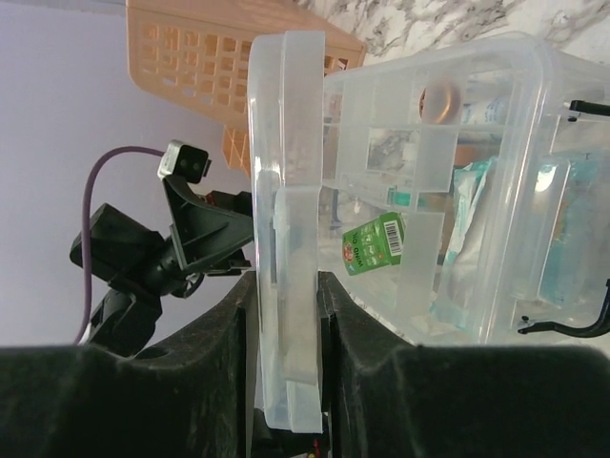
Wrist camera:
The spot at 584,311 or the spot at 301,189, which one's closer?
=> spot at 301,189
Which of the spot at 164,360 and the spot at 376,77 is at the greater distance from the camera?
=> spot at 376,77
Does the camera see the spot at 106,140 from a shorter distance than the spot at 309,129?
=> nope
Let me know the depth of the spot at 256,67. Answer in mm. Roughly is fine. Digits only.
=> 115
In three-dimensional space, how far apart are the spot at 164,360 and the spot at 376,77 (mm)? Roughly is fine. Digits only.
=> 228
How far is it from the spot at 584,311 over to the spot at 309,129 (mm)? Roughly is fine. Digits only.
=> 231
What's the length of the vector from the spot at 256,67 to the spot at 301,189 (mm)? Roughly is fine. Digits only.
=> 40
